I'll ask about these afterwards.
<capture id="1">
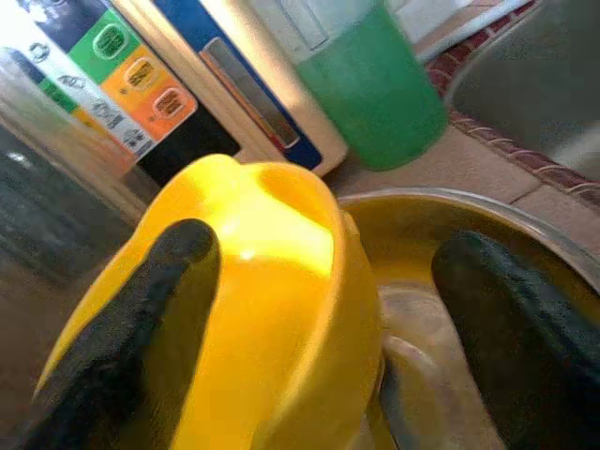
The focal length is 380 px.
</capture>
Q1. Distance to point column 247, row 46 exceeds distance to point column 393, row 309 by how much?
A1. 5.3 cm

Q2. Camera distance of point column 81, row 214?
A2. 20.8 cm

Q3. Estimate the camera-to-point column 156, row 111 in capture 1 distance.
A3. 20.8 cm

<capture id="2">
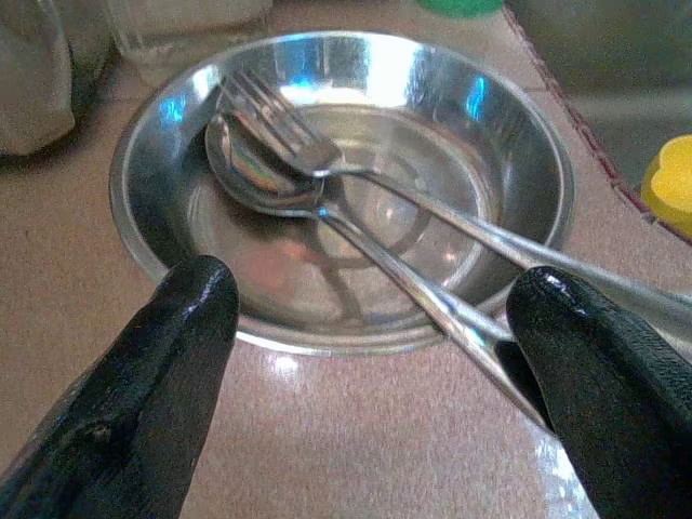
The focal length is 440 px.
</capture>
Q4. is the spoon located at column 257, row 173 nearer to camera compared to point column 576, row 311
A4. No

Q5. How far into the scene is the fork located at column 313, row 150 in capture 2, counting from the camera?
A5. 18.3 cm

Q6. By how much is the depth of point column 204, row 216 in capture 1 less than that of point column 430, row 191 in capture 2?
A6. 3.8 cm

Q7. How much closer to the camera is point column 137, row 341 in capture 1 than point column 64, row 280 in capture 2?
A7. 9.9 cm

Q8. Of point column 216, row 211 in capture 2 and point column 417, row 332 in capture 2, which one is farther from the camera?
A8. Point column 216, row 211 in capture 2

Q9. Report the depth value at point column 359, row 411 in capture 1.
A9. 8.7 cm

